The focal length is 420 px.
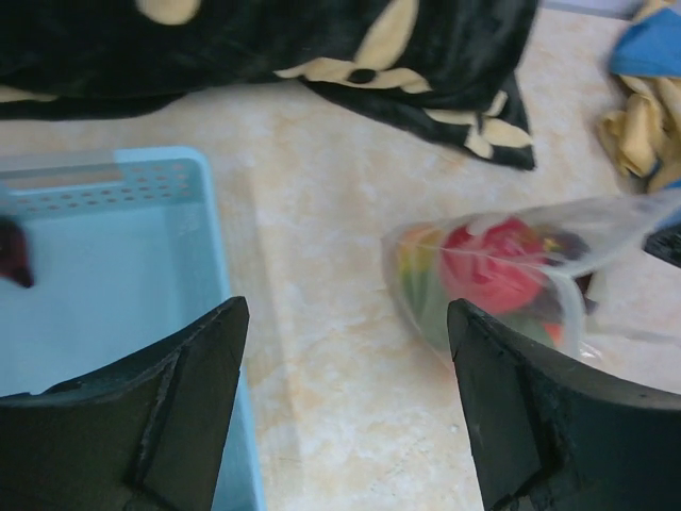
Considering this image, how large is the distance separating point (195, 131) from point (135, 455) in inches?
15.38

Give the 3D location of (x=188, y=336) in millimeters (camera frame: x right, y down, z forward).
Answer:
(-40, 21, 107)

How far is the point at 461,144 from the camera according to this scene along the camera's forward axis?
18.45 inches

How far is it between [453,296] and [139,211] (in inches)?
11.16

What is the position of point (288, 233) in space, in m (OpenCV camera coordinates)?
(-0.056, -0.022, 0.408)

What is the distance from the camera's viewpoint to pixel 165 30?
1.017 ft

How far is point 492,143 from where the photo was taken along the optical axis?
491 mm

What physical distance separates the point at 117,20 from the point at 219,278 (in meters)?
0.200

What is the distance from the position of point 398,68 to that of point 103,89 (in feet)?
0.865

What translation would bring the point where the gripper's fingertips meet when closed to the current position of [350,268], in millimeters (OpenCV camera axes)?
(4, -7, 266)

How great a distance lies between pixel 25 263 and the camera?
12.78 inches

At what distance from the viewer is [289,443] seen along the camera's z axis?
1.179ft

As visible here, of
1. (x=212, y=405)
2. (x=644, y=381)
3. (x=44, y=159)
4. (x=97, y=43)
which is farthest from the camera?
(x=644, y=381)

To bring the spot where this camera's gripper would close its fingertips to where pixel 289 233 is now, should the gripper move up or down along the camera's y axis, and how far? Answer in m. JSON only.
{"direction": "up", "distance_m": 0.041}

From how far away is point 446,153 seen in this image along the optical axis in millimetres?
482

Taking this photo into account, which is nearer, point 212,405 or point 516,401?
point 516,401

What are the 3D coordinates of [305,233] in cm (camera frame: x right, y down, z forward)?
(-4.0, -2.2, 41.3)

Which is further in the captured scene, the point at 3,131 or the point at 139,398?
the point at 3,131

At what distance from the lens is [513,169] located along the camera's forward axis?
1.644 feet

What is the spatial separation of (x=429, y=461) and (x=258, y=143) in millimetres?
352

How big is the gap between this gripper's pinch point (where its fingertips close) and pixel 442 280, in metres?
0.183

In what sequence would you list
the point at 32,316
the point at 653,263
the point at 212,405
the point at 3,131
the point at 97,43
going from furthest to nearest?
1. the point at 653,263
2. the point at 3,131
3. the point at 32,316
4. the point at 97,43
5. the point at 212,405

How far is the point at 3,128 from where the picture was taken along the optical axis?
0.367 meters

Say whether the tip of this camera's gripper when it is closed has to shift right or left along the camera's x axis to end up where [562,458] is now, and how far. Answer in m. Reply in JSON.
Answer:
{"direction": "right", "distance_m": 0.036}

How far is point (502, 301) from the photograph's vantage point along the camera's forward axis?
265 millimetres

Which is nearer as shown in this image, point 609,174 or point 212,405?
point 212,405

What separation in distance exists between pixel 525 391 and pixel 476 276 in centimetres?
20.1
